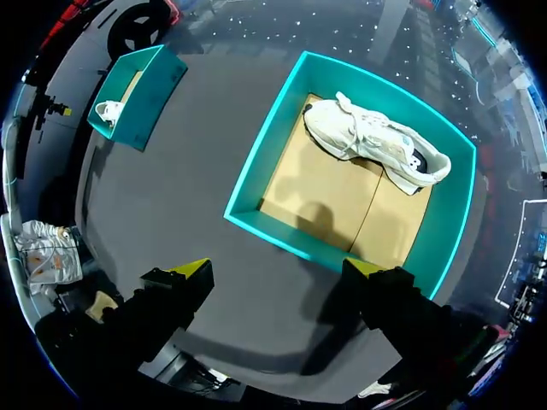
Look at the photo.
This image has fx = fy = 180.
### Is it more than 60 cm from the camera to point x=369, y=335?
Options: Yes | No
No

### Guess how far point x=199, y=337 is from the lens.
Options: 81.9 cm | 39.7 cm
39.7 cm

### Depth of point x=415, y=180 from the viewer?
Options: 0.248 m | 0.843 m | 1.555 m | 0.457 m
0.248 m

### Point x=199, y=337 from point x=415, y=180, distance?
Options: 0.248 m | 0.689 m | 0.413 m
0.689 m

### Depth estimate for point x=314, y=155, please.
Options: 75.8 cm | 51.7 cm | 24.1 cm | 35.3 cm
35.3 cm

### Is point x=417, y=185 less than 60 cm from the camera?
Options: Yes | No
Yes

